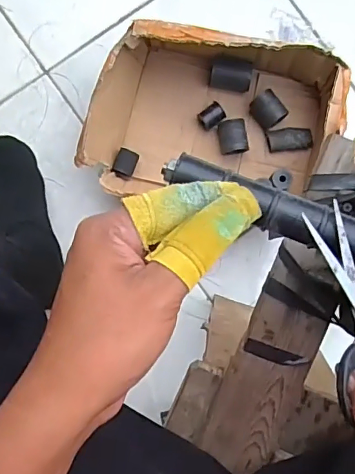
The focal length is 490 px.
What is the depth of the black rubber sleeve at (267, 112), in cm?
78.7
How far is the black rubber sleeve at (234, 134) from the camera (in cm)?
78.2
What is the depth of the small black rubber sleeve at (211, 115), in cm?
78.4
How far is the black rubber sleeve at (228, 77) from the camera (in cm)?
78.2
